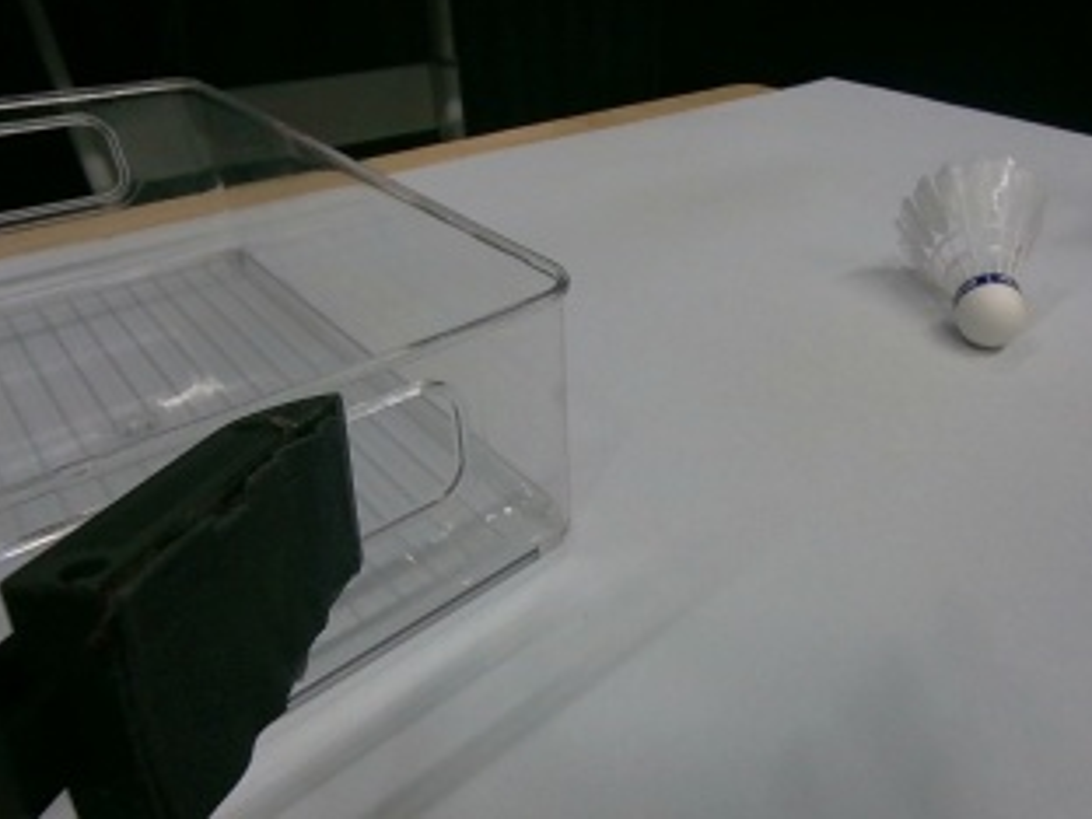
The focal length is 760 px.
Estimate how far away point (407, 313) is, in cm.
24.2
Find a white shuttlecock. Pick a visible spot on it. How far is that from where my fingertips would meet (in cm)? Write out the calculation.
Where the fingertips would meet: pixel (723, 450), depth ≈ 11.4 cm
White shuttlecock: pixel (971, 222), depth ≈ 32.2 cm
Forward = object depth - fingertip depth = 32.2 - 11.4 = 20.8 cm
Right of the fingertips ≈ 12.3 cm
Down from the fingertips ≈ -8.3 cm
Straight-line distance = √(forward² + right² + down²) = √(20.8² + 12.3² + (-8.3)²) = 25.6 cm
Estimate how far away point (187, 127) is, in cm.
33.0
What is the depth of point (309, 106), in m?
1.18
